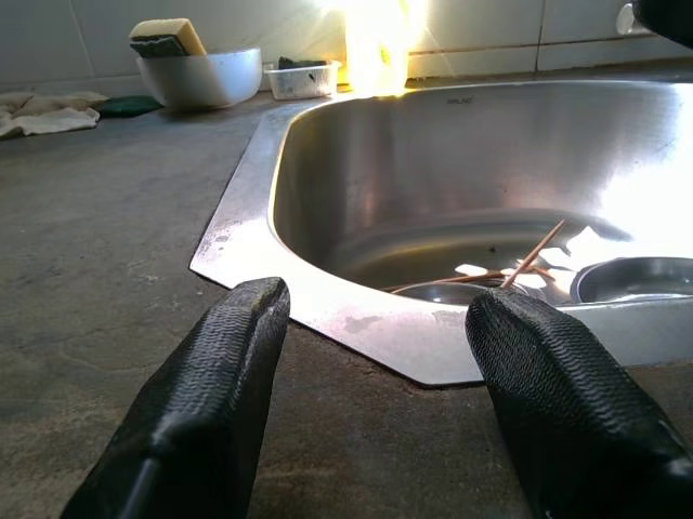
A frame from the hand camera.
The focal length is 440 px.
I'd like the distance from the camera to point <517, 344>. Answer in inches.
3.2 inches
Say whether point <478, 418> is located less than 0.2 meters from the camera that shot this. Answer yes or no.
yes
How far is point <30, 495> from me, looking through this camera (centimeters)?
8.6 centimeters
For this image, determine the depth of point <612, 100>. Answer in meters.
0.501 meters
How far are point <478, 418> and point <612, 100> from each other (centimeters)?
53.9 centimeters
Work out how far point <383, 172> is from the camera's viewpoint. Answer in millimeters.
543 millimeters
